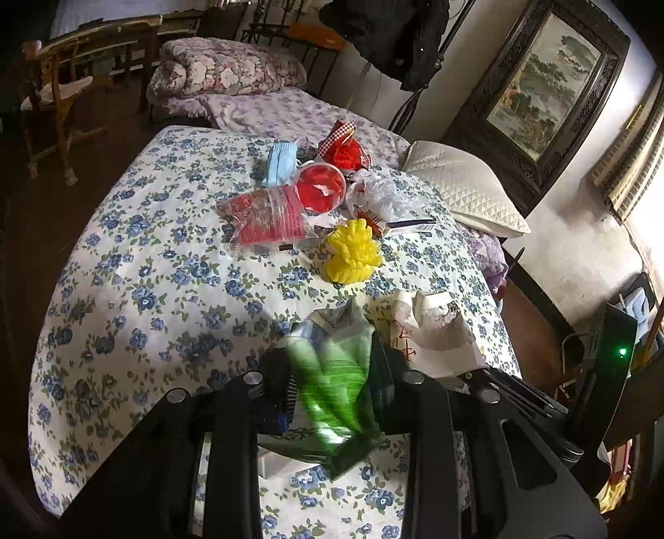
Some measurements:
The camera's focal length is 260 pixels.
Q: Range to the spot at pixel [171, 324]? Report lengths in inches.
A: The camera is 5.9 inches from the spot at pixel [171, 324].
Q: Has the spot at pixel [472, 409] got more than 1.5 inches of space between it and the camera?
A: yes
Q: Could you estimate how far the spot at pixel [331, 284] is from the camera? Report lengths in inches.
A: Looks like 8.8 inches.
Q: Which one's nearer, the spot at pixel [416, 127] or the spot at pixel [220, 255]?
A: The spot at pixel [220, 255] is closer.
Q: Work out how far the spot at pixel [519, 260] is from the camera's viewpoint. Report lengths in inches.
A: The depth is 53.4 inches.
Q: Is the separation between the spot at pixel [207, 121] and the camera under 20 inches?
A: no
